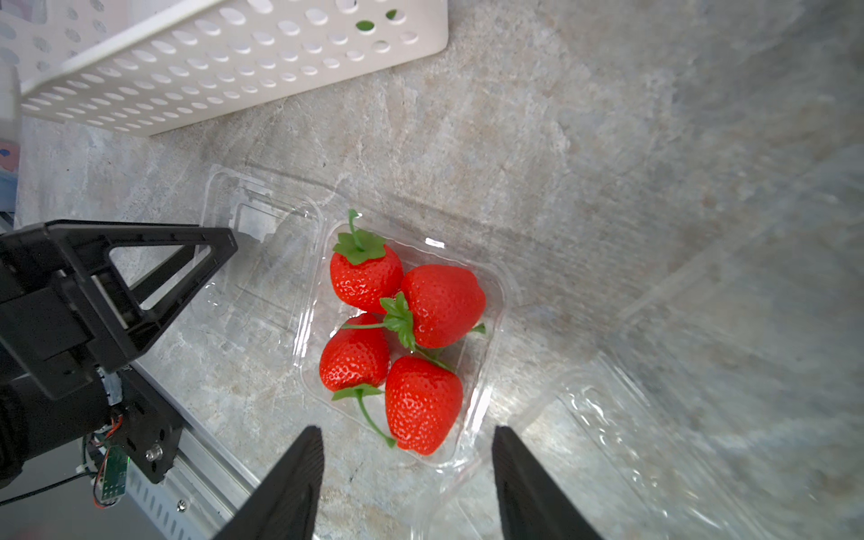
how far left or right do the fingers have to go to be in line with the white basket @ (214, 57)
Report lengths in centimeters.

10 cm to the left.

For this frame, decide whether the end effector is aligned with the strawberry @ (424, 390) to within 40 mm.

yes

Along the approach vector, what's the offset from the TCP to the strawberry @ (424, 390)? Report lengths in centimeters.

4 cm or so.

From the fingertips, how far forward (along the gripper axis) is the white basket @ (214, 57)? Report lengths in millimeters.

115 mm forward.

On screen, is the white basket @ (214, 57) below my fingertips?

No.

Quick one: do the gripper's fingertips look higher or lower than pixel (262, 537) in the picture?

The gripper's fingertips are higher in the picture.

